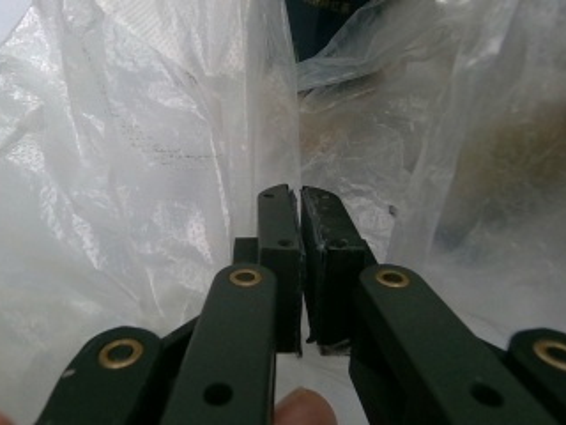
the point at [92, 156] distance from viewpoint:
16.0 cm
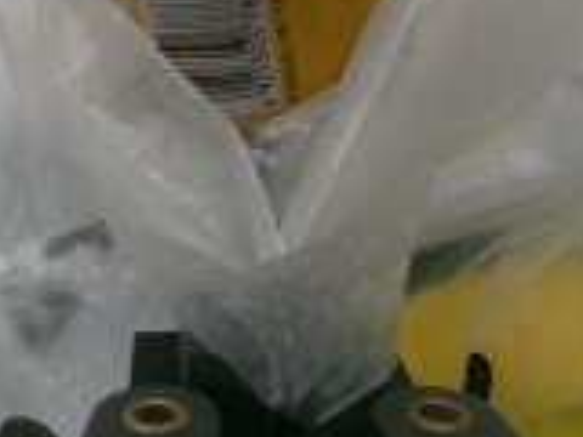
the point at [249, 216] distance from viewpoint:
9.0 cm
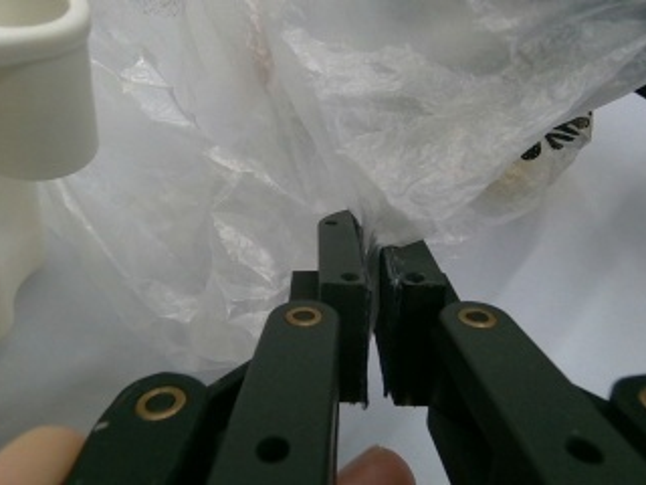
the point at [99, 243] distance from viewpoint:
11.4 cm
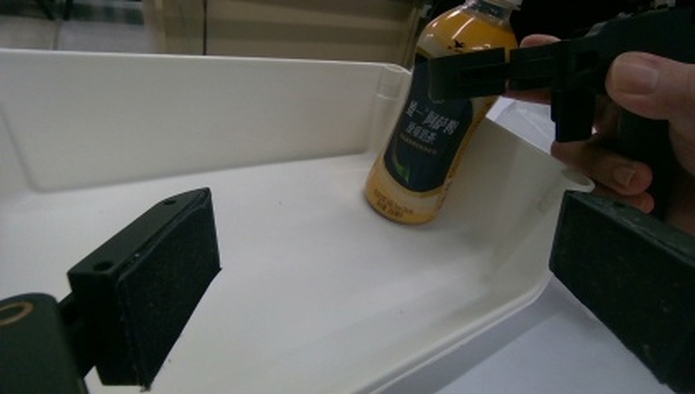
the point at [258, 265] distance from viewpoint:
21.0 cm
